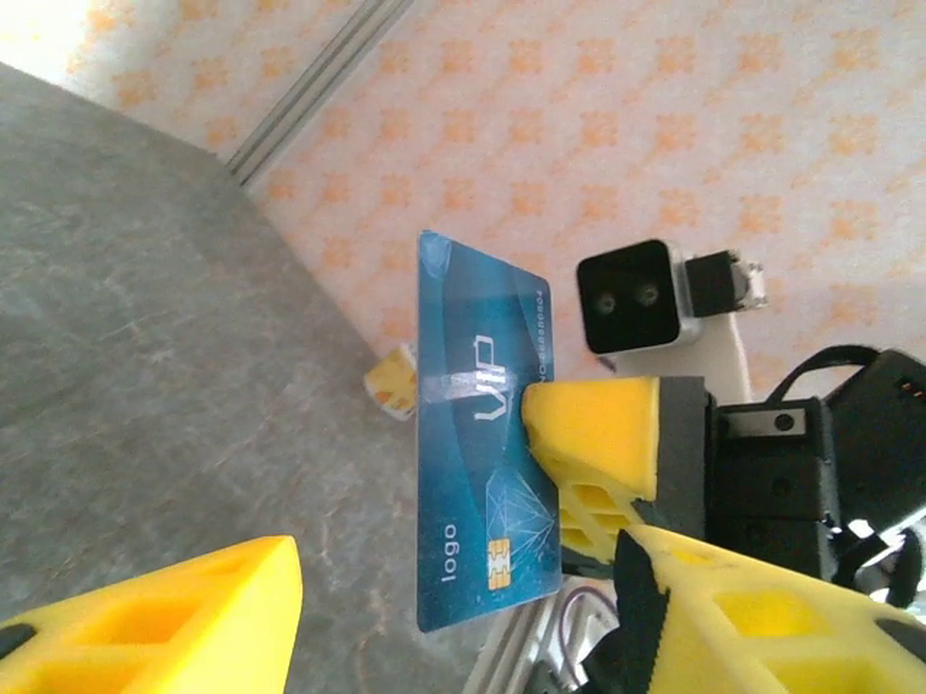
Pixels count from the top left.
Query: Along the direction of approach, how far does the blue credit card near column 486, row 498 lie ahead of the tips? A rough figure will do.
Result: Only counting the approach direction, the blue credit card near column 486, row 498 is forward of the fingertip plane by 3 cm.
